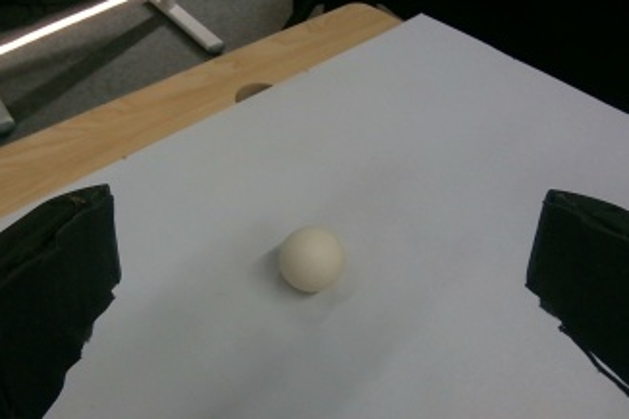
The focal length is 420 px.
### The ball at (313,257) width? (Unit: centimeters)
4 centimetres

